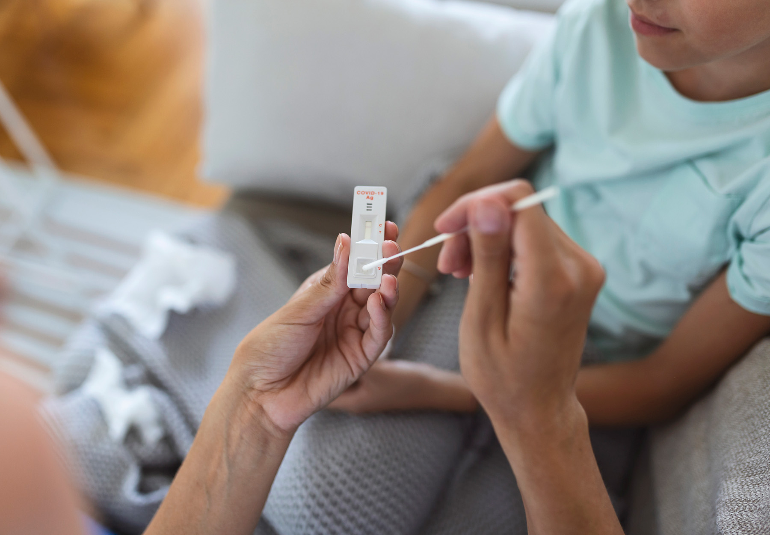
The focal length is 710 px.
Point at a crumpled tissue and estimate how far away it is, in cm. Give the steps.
Pixel: (170, 283)
Edges: (102, 312), (232, 257)
Apparent span = sqrt((232 - 102)**2 + (312 - 257)**2) = 141 px
Real span ~ 14.8 cm
Distance = focal length * real span / apparent span = 710 * 14.8 / 141 = 74.5 cm
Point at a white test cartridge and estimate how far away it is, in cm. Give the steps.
Pixel: (366, 236)
Edges: (362, 287), (371, 185)
Apparent span = sqrt((371 - 362)**2 + (287 - 185)**2) = 102 px
Real span ~ 7.2 cm
Distance = focal length * real span / apparent span = 710 * 7.2 / 102 = 50.1 cm
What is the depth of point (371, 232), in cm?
50.0
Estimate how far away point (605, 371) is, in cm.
64.3
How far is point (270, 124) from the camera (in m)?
0.80
